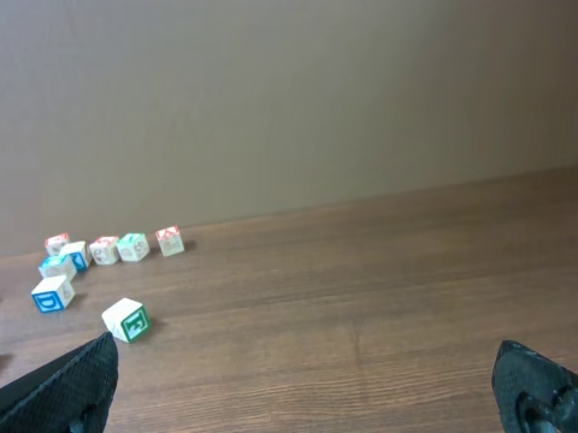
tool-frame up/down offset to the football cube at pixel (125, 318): down 18 centimeters
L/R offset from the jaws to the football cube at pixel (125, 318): left 18 centimeters
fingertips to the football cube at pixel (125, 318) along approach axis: 24 centimeters
